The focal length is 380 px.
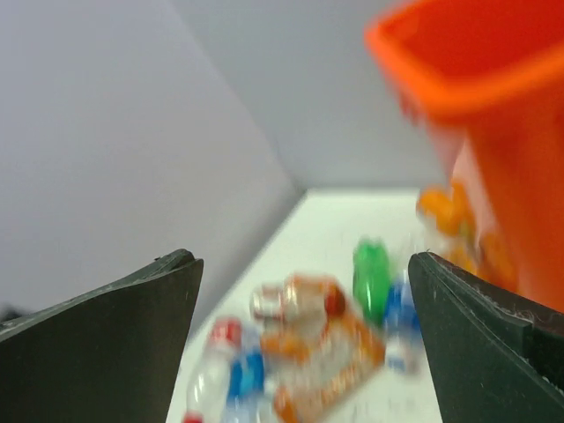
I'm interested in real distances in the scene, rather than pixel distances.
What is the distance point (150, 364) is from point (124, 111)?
73.1 cm

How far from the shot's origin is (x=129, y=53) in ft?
2.46

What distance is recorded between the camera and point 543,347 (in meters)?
0.06

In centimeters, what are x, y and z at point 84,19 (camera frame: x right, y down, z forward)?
(-34.9, -34.0, 70.0)

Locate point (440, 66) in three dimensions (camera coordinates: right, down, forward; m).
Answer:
(0.179, -0.163, 0.416)

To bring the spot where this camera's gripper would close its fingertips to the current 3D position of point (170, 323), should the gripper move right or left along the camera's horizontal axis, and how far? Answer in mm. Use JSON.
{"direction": "left", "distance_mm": 43}

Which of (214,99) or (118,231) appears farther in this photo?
(214,99)

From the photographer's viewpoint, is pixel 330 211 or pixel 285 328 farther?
pixel 330 211

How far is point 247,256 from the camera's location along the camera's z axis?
37.09 inches

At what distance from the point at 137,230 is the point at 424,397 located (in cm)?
58.6

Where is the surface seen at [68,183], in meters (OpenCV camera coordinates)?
(-0.370, -0.048, 0.692)

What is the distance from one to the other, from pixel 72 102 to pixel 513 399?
30.63 inches

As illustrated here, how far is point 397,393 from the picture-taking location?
0.48 m

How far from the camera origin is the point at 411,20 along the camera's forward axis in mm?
396

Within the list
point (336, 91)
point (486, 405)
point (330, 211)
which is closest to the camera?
point (486, 405)

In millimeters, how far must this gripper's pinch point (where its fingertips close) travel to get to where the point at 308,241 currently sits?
702

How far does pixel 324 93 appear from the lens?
2.443ft

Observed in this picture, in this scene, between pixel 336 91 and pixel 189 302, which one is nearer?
pixel 189 302

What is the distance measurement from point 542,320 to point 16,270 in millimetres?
751

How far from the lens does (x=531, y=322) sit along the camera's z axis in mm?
75

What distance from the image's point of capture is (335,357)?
53.1cm

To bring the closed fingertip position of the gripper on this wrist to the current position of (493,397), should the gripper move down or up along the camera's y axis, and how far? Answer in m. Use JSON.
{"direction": "down", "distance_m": 0.023}

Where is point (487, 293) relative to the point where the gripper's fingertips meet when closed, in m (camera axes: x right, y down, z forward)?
(0.044, 0.003, -0.056)

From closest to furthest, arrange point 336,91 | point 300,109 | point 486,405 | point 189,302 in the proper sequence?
point 486,405
point 189,302
point 336,91
point 300,109

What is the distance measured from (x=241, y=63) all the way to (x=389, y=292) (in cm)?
56.6

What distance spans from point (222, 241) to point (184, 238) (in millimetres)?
94

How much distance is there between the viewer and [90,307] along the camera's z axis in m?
0.09
